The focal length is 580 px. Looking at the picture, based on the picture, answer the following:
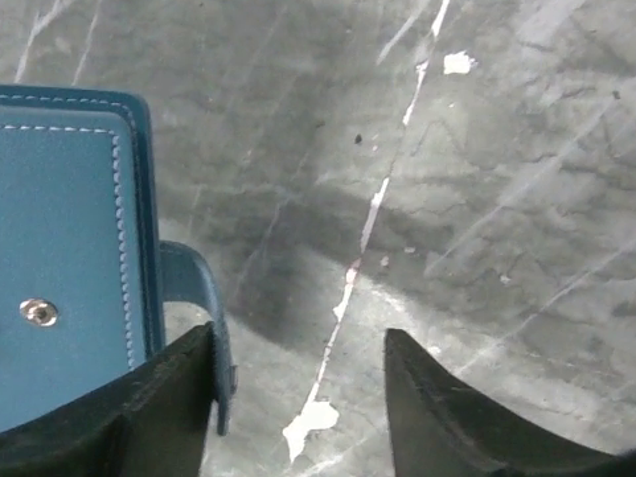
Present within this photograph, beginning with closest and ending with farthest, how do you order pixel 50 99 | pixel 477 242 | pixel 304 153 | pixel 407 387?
pixel 407 387
pixel 50 99
pixel 477 242
pixel 304 153

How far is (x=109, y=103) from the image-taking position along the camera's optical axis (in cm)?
12.7

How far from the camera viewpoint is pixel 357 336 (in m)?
0.19

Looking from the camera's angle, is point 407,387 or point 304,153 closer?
point 407,387

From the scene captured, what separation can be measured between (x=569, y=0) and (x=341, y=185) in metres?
0.08

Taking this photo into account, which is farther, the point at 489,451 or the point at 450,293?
the point at 450,293

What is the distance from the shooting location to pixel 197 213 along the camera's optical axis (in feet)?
0.69

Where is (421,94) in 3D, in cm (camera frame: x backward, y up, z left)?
(-16.2, 4.0, -2.9)

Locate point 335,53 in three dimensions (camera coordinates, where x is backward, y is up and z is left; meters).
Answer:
(-0.172, 0.054, -0.005)

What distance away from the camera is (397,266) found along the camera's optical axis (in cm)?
17.7

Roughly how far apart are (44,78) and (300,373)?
159 millimetres

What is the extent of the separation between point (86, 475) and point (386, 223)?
0.407 ft

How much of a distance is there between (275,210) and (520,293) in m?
0.08

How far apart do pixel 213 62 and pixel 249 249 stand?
0.210 feet

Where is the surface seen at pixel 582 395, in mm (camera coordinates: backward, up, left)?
(-157, -44, -74)

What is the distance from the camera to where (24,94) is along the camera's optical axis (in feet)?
0.42

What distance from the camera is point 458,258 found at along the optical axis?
0.17 m

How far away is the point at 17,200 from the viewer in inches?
5.02

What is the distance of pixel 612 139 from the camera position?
140 mm

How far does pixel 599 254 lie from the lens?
0.15 meters

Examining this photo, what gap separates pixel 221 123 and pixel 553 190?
10.9 cm

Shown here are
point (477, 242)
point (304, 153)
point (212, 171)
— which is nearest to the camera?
point (477, 242)

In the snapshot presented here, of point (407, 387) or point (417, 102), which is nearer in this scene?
point (407, 387)
